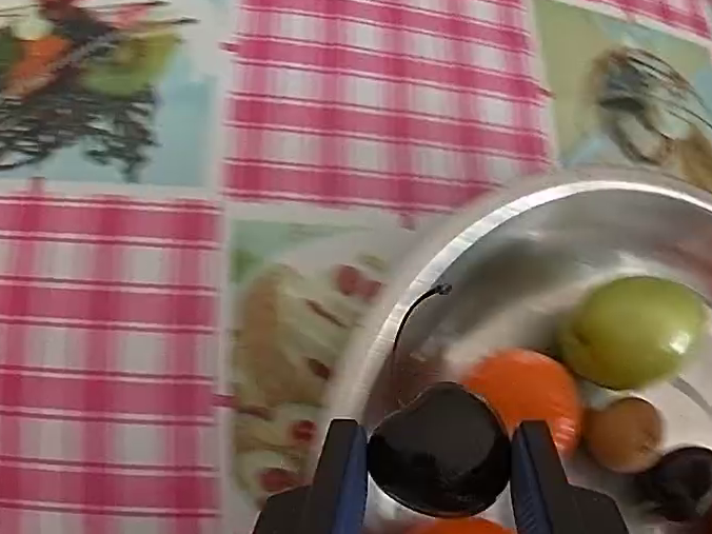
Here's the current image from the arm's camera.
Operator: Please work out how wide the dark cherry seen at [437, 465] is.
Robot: 2.6 cm.
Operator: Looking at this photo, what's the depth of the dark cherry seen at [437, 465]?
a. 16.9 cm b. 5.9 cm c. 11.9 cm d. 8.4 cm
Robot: c
